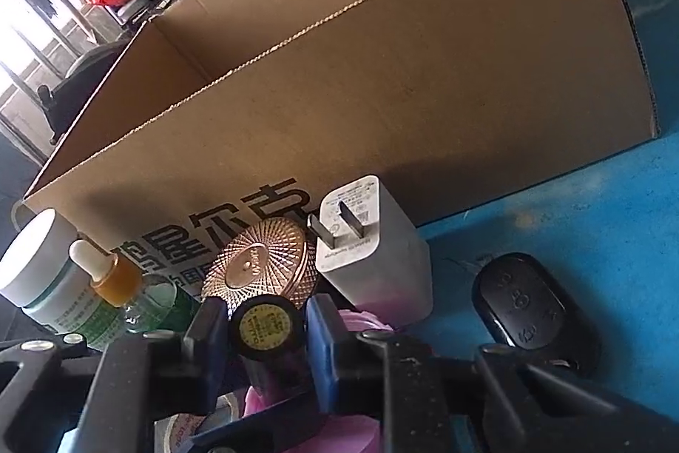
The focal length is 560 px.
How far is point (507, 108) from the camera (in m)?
0.199
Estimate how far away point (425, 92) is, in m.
0.201
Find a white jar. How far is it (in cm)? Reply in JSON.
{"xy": [35, 273], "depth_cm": 24.6}
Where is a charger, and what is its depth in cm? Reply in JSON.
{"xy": [373, 252], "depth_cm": 19.6}
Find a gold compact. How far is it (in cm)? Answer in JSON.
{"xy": [270, 256], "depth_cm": 23.7}
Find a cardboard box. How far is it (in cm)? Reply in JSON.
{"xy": [434, 32], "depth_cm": 18.3}
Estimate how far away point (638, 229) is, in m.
0.175
